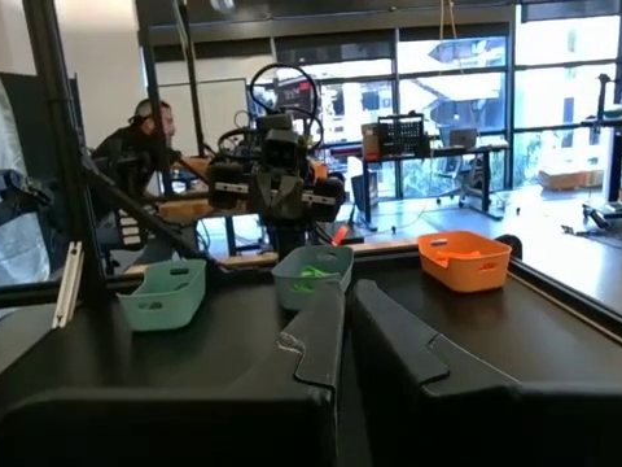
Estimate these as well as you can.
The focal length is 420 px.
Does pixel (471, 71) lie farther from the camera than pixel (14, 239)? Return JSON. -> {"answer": true}
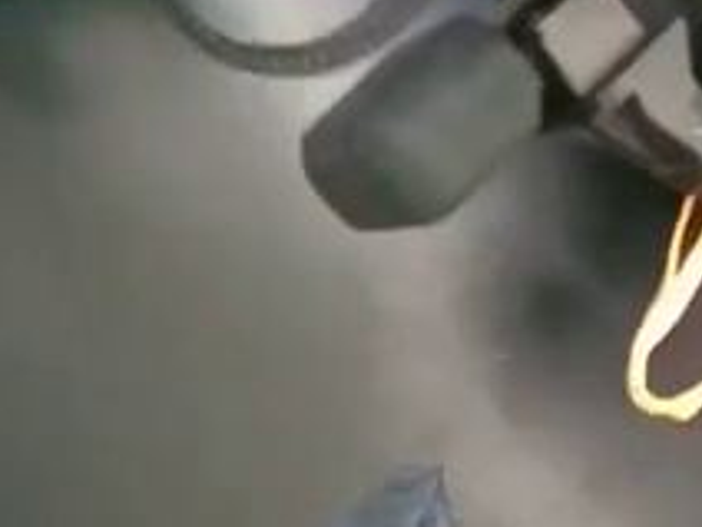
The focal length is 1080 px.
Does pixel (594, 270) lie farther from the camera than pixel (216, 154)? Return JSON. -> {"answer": false}
